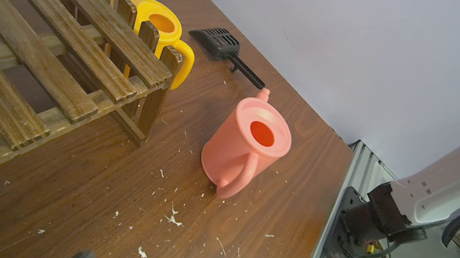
Tell me how long the pink can near (250, 141) is, end to end. Answer: Around 15.0 cm.
